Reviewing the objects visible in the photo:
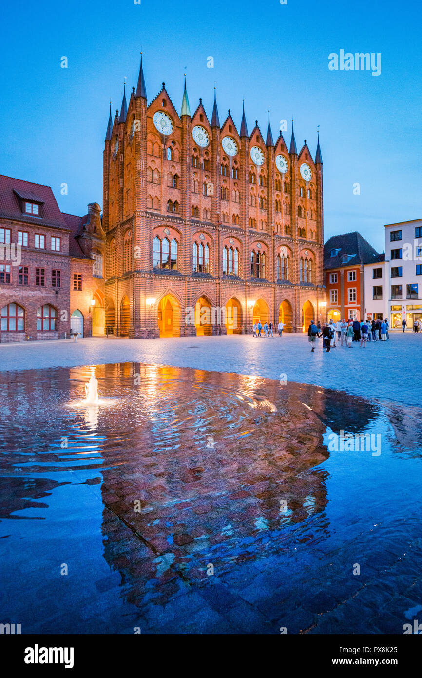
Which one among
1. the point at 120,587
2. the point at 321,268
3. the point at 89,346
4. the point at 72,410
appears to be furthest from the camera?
the point at 321,268

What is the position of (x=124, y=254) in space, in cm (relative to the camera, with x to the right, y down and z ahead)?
(-918, -893, 3875)

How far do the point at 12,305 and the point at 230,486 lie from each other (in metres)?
35.2

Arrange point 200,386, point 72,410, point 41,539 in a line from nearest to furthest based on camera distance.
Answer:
point 41,539, point 72,410, point 200,386

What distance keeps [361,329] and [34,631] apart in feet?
75.1

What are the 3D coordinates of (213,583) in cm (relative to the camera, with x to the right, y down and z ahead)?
(1, 141, 212)

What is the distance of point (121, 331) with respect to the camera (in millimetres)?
38938

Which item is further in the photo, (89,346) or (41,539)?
(89,346)

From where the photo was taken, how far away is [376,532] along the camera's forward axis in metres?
2.63

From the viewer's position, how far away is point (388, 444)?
15.1 ft

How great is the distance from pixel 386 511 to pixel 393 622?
1.16 meters

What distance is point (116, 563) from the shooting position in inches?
90.4

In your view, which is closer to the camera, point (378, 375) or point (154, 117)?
point (378, 375)

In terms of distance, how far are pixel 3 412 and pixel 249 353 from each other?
43.2 feet

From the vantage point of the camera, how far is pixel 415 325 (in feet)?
146

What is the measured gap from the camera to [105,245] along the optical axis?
43.7 m

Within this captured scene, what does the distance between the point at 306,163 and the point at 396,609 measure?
183 feet

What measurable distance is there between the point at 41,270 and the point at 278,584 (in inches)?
1480

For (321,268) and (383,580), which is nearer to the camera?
(383,580)

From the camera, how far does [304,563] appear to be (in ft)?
7.52

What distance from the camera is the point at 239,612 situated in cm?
189

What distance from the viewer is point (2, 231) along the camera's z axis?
3247cm

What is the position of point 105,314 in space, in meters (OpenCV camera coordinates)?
(-13.04, -2.97, 45.16)
